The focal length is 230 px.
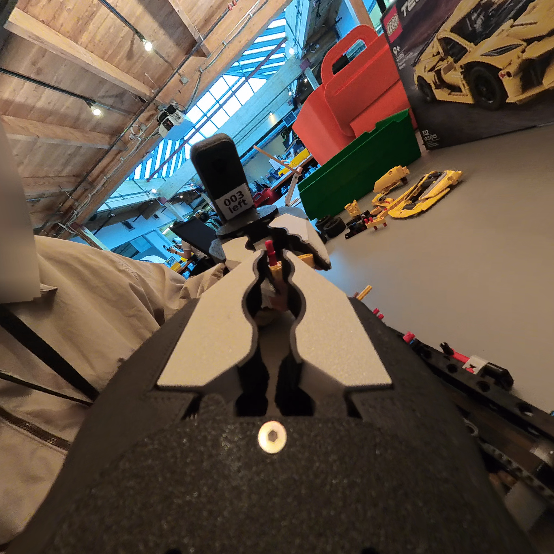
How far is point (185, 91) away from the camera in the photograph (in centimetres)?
432.3

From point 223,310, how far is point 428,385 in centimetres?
6.9

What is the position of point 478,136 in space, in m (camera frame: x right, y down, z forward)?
(0.342, -0.238, 0.394)

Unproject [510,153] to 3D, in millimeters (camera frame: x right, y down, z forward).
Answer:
(312, -164, 310)

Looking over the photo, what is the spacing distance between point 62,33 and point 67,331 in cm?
417.0

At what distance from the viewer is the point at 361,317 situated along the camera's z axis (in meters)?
0.085

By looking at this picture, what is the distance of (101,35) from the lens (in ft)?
9.489

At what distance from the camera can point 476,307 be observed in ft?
0.594

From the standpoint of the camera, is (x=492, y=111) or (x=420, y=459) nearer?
(x=420, y=459)

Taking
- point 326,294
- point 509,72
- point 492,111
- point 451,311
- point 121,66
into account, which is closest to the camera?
point 326,294

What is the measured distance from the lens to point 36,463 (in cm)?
22.8

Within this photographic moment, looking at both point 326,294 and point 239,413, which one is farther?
point 239,413

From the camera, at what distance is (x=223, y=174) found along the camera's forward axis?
238 mm

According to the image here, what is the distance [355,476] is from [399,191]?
1.663 ft

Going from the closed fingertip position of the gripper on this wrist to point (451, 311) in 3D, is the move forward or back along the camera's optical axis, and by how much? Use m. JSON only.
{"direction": "forward", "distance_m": 0.040}

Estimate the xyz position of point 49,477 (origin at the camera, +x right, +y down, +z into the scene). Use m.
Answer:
(-0.221, 0.195, 0.226)

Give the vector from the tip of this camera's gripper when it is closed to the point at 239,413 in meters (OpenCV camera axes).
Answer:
(-0.037, 0.155, 0.085)

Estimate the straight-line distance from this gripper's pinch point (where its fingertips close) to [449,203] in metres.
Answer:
0.296

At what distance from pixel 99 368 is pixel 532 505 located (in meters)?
0.393

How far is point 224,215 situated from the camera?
0.268 meters

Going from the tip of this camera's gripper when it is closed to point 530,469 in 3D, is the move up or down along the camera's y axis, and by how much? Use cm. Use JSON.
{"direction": "down", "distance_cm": 9.3}

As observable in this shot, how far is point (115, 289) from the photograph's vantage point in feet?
1.218

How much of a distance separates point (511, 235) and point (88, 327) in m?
0.497

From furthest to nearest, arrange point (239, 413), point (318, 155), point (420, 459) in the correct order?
point (318, 155) → point (239, 413) → point (420, 459)

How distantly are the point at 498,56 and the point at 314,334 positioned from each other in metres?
0.472

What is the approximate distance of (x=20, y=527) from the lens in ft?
0.656

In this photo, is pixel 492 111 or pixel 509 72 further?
pixel 492 111
